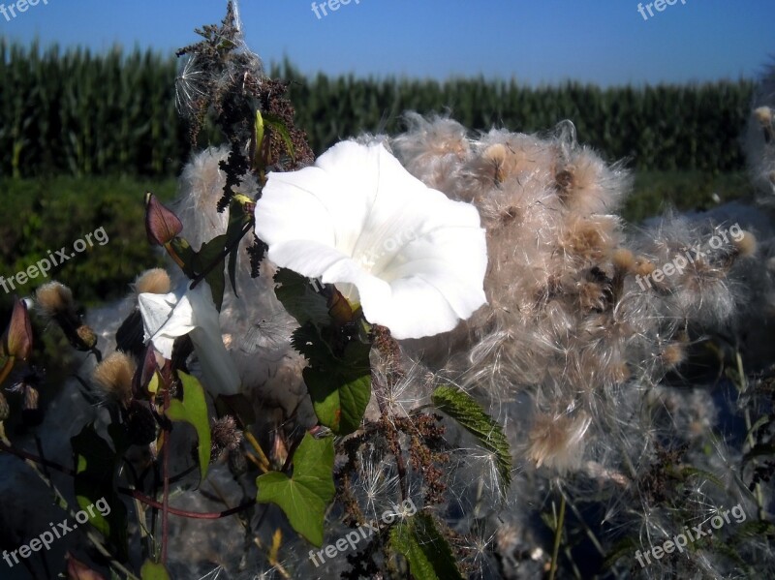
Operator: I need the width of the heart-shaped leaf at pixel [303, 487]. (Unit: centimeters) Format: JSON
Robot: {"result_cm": 2.2}
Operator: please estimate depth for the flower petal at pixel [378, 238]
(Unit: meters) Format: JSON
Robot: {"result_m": 0.274}
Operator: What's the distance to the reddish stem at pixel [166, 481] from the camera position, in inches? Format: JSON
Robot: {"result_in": 10.4}
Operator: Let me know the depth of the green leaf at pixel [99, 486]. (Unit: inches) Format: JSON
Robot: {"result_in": 11.2}
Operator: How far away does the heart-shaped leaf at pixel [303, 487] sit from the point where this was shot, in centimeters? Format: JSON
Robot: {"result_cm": 26.2}
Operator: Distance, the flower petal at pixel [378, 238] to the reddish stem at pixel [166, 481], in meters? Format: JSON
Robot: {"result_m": 0.078}
